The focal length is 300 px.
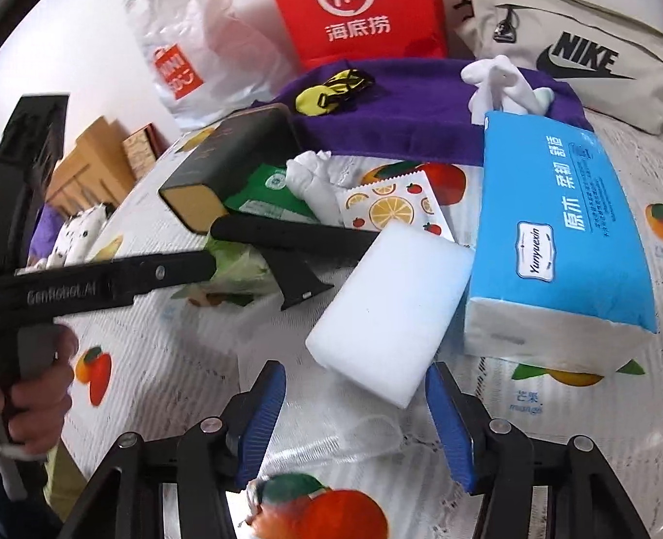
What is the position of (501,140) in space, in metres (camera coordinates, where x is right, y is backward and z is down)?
(0.096, -0.142, -0.077)

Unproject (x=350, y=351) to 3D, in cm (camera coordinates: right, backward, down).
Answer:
(0.8, -11.8, 3.3)

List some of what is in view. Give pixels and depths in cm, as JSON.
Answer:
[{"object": "white rectangular foam sponge block", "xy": [389, 311], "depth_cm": 12.4}, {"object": "blue plastic-wrapped tissue pack", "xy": [563, 233], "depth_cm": 9.3}]

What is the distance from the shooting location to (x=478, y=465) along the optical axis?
0.188ft

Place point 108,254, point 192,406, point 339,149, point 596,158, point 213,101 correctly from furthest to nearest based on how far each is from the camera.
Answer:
1. point 213,101
2. point 108,254
3. point 339,149
4. point 192,406
5. point 596,158

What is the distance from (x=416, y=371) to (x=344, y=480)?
6.5 cm

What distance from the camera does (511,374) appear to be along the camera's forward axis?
4.73 inches

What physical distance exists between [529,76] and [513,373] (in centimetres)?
35.3

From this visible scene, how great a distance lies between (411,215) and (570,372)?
0.13 m

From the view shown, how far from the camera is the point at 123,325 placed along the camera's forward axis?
0.23 metres

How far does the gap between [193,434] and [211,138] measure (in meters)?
0.26

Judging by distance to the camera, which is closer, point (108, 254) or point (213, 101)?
point (108, 254)

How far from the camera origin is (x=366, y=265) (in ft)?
0.45

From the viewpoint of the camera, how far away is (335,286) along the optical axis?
0.18m

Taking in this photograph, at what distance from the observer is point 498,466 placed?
0.05m

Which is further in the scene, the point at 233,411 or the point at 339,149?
the point at 339,149

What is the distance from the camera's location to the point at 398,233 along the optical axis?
145 mm

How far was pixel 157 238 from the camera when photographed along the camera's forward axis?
0.29 meters
